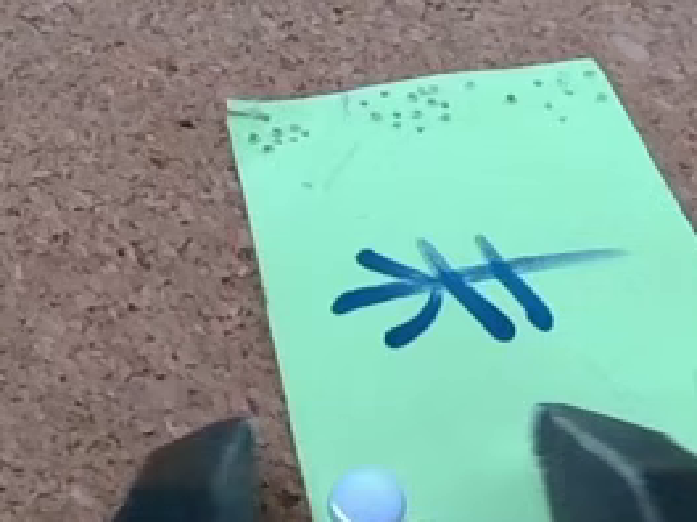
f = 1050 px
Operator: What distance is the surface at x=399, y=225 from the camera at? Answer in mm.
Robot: 129 mm
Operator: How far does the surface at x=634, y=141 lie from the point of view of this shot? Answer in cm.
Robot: 13.9 cm
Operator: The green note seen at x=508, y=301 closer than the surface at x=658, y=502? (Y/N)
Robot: N
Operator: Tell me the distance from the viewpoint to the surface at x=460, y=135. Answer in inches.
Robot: 5.5 in
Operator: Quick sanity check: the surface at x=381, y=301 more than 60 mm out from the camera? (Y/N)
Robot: Y
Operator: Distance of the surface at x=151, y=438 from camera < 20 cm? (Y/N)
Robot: Y
